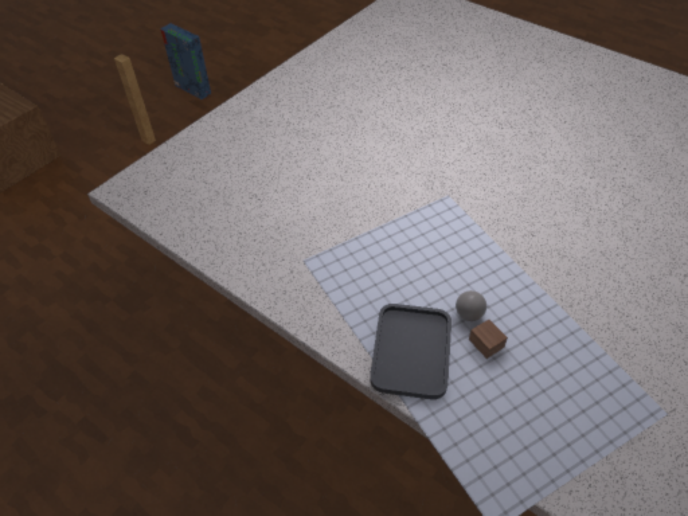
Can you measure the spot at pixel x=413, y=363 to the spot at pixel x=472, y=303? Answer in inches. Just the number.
5.2
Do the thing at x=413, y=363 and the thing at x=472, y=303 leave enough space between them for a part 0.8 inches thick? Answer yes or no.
No
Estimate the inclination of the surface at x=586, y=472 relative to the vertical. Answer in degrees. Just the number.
85
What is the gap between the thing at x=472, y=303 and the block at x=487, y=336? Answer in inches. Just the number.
0.5
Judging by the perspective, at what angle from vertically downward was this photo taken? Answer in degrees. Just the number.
40
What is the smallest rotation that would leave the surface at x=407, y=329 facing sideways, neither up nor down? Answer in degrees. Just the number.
90
